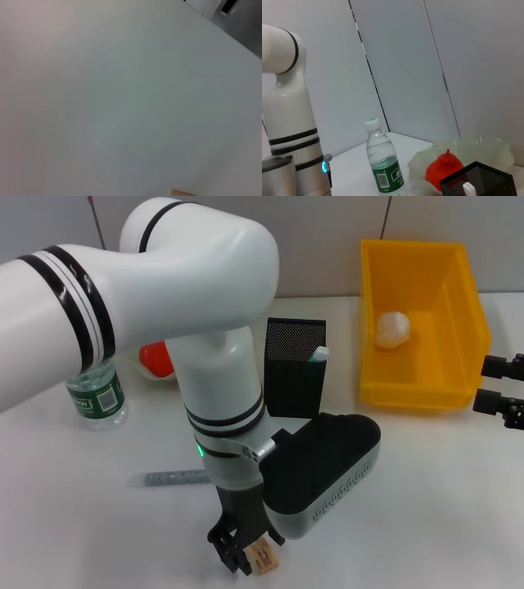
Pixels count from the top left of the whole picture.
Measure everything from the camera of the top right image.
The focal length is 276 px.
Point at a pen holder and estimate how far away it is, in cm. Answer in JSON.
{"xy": [477, 183], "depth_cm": 42.5}
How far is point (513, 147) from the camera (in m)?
0.581
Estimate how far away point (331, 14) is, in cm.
97.9
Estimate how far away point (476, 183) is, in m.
0.425
